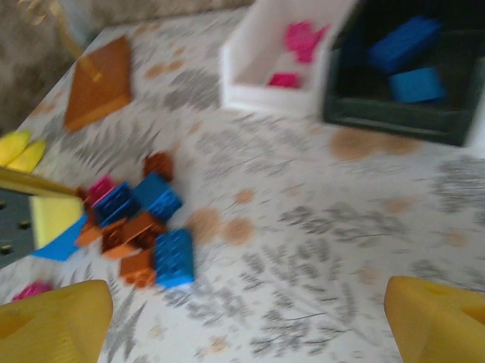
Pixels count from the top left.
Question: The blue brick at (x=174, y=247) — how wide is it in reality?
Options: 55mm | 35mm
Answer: 35mm

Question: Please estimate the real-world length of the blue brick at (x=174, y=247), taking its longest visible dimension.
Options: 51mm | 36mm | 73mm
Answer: 51mm

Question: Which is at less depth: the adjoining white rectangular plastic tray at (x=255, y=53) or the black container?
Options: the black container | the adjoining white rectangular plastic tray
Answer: the black container

